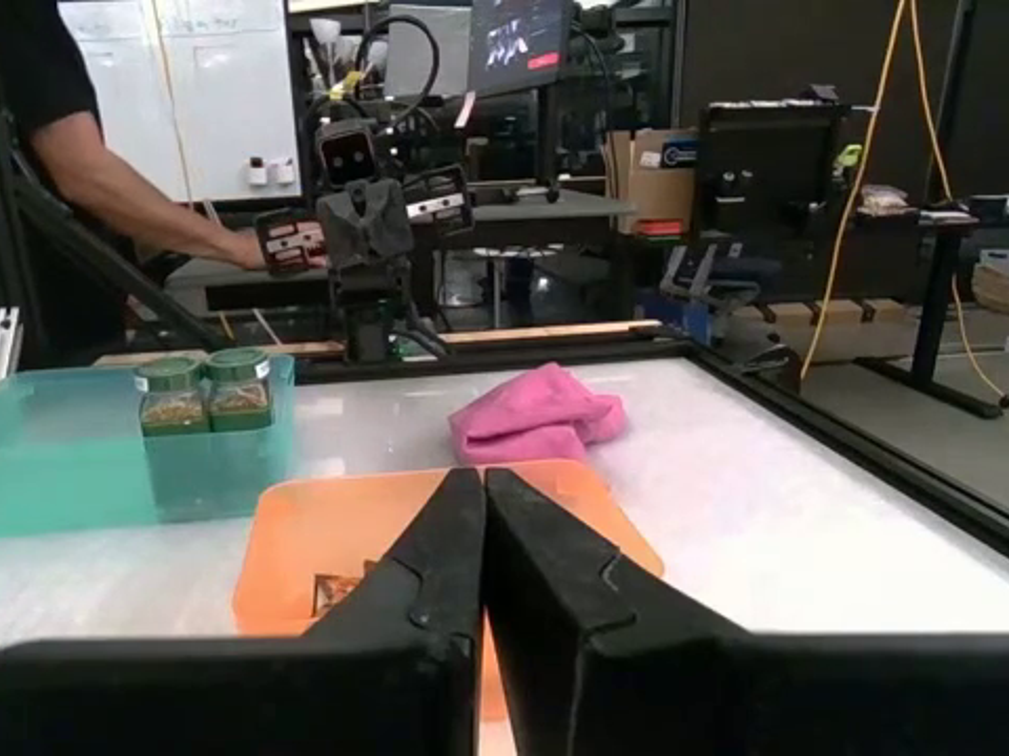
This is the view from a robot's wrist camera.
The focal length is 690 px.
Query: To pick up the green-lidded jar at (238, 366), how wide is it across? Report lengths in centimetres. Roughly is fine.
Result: 4
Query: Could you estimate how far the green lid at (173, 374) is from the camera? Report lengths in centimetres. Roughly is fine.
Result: 46
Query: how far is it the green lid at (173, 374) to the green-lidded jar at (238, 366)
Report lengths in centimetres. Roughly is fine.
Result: 4
